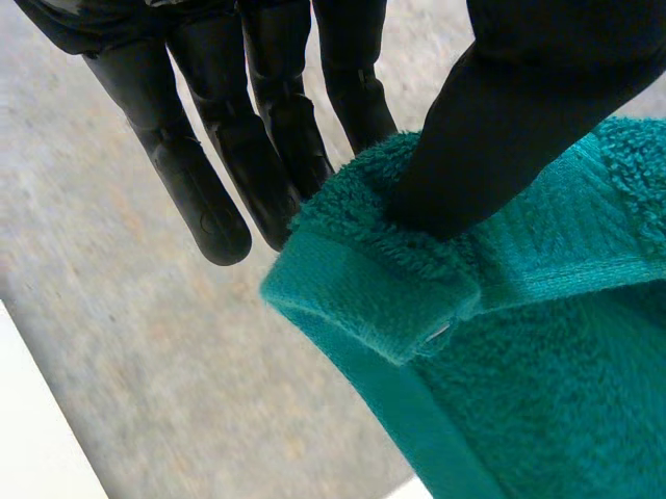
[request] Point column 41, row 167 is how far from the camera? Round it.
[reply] Approximately 0.66 meters
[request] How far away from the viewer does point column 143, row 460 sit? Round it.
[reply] Approximately 0.62 meters
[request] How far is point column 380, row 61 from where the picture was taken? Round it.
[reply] Approximately 0.75 meters
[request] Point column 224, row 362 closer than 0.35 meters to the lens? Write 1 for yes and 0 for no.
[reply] 0
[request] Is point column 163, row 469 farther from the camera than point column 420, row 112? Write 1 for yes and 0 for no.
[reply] 0
